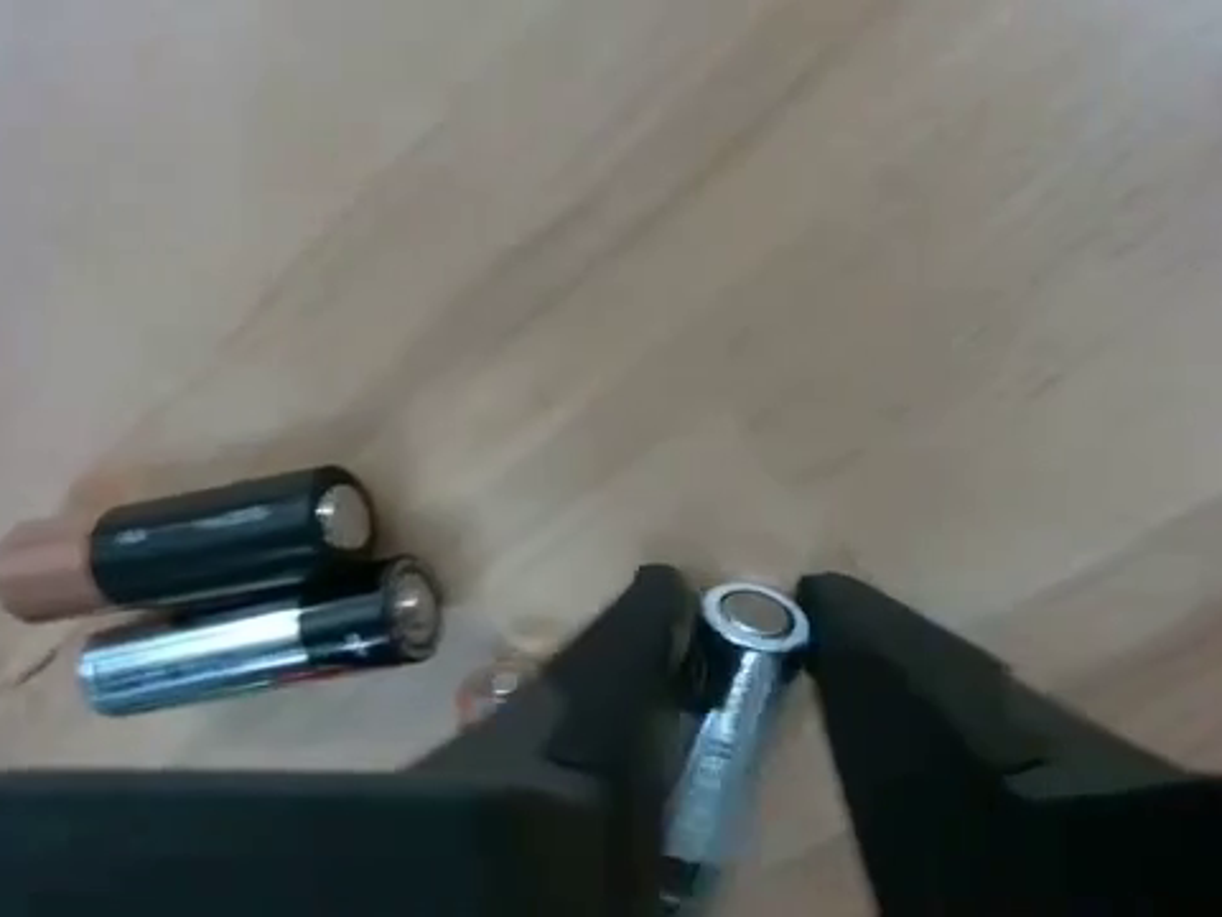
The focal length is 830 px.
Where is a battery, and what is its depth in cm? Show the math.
Pixel: (360, 622)
Edge pixels: (80, 669), (438, 604)
Apparent size = √((438 - 80)² + (669 - 604)²) = 364 px
Actual size ≈ 4.9 cm
Distance = focal length × actual size / apparent size = 830 × 4.9 / 364 = 11.2 cm
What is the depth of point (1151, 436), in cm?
9.1
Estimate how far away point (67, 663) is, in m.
0.12
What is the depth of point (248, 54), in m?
0.09
